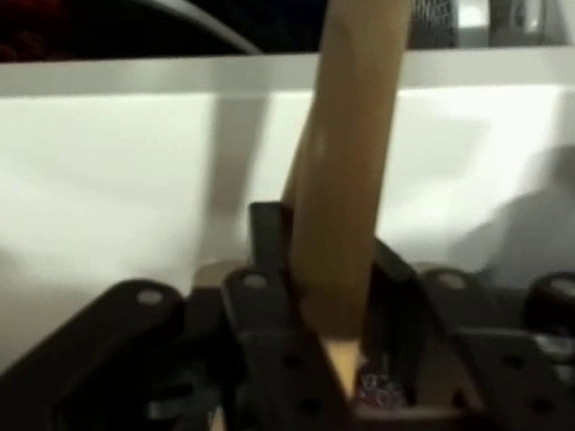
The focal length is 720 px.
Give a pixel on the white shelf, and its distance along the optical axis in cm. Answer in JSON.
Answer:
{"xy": [12, 181], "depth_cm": 27.0}

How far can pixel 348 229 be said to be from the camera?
5.45 inches

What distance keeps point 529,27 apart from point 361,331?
0.531 feet

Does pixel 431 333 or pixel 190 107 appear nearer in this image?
pixel 431 333

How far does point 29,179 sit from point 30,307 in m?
0.14

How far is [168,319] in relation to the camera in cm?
11.6

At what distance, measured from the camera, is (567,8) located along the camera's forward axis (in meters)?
0.24

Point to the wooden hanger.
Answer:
[358,103]

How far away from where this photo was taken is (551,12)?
25.3 centimetres

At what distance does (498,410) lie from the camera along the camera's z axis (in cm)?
9.3

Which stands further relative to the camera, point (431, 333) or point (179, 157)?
point (179, 157)

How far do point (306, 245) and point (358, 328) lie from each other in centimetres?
1.9

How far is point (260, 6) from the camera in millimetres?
347

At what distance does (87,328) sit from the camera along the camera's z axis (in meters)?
0.11

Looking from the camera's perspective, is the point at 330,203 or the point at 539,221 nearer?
the point at 330,203

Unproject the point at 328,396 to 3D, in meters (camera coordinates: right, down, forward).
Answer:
(0.005, 0.022, 0.092)

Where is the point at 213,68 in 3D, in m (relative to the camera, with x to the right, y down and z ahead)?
(-0.024, -0.047, 0.227)

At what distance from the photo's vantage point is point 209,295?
131 mm

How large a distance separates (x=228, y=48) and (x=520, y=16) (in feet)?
0.42
